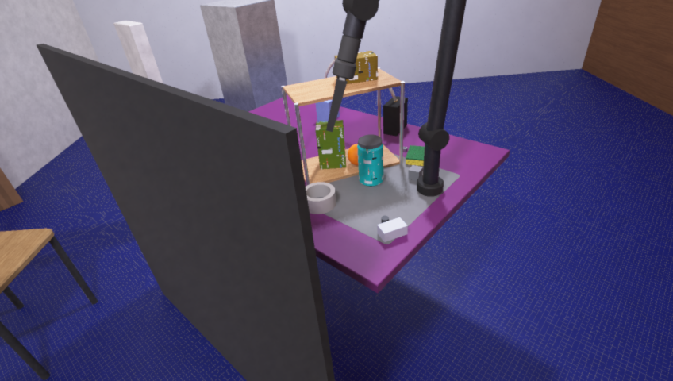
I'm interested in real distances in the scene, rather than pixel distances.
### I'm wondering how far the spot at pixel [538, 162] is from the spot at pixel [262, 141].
2.55 metres

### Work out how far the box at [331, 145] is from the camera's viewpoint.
1.26 metres

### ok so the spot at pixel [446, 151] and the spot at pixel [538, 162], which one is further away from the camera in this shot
The spot at pixel [538, 162]

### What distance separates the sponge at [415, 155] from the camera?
1.31 metres

